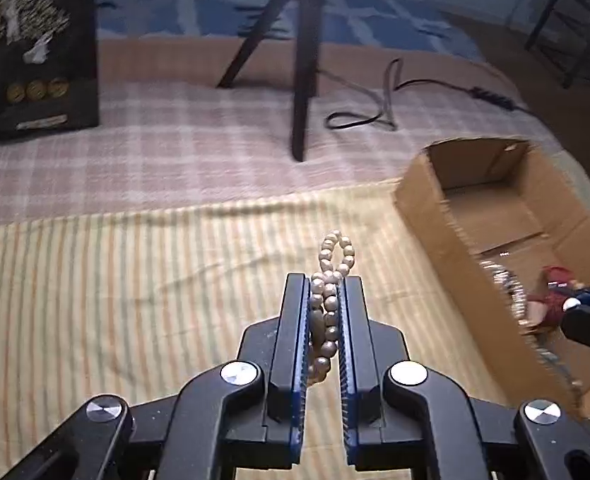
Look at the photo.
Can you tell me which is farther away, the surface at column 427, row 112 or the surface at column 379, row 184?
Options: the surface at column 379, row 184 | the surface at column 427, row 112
the surface at column 427, row 112
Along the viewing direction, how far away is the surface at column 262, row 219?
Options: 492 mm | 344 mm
344 mm
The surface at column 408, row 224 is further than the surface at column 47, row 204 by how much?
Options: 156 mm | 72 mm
72 mm
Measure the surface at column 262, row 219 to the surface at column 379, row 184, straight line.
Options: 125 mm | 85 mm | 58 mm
125 mm
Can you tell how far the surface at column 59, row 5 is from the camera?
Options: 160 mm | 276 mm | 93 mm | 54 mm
276 mm
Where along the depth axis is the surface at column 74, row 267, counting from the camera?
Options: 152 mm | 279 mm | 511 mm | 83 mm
279 mm
